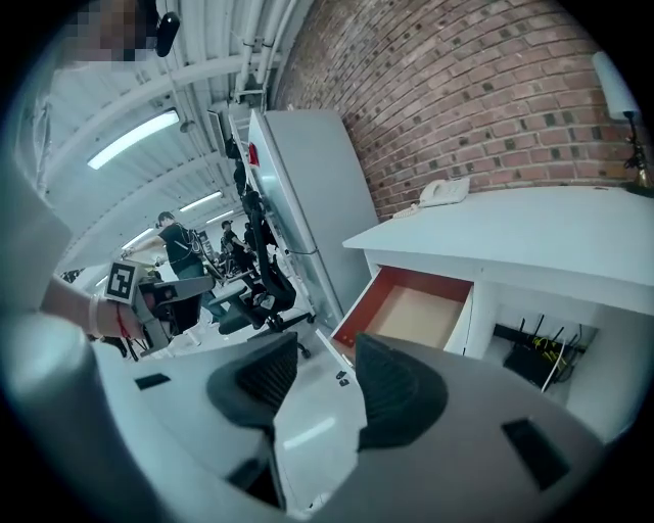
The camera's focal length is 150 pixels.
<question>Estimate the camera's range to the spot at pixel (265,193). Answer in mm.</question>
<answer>It's 1049mm away.</answer>
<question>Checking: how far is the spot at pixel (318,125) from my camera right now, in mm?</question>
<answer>About 735mm from the camera.</answer>
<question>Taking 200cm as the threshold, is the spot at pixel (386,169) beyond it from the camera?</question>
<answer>No.</answer>
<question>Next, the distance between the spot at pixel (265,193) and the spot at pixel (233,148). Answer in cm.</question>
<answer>Just about 52.3cm.</answer>
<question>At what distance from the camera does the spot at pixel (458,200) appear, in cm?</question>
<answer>Roughly 40.9cm.</answer>
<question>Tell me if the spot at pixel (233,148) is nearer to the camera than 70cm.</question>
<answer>No.</answer>
